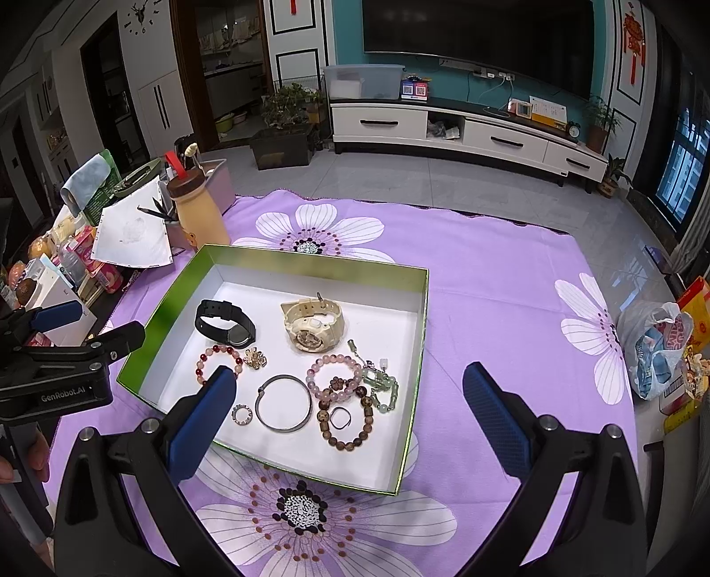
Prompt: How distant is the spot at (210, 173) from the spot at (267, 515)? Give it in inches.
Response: Somewhere around 21.0 inches.

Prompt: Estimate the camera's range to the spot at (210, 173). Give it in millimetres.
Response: Close to 436 millimetres.

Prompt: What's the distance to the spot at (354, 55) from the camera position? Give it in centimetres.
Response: About 137.7 centimetres.

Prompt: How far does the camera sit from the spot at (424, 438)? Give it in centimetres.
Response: It's about 22.4 centimetres away.

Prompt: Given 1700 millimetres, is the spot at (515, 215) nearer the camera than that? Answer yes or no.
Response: Yes

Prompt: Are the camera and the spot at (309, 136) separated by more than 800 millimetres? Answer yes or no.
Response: Yes

